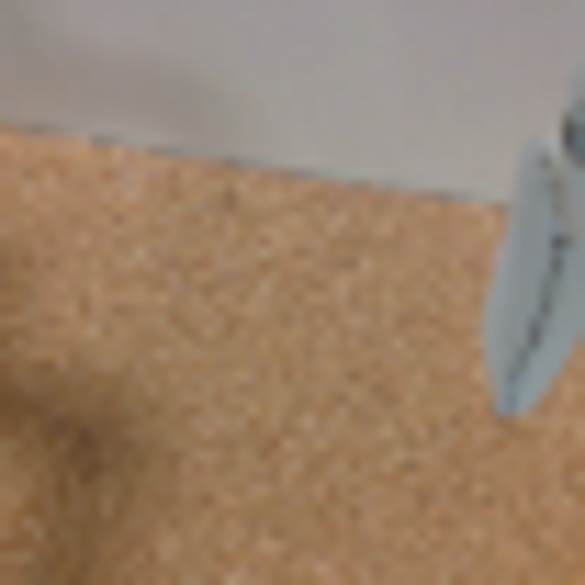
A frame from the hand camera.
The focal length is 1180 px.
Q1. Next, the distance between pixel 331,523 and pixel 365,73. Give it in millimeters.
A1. 192 millimeters or so.

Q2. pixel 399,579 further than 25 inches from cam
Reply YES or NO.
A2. NO.

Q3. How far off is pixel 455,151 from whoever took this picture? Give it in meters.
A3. Its depth is about 0.523 meters.

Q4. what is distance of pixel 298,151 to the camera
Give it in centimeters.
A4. Close to 54.0 centimeters.

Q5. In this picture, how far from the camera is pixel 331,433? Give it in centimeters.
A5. It's about 45.8 centimeters away.

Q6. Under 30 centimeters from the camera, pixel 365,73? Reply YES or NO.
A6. NO.

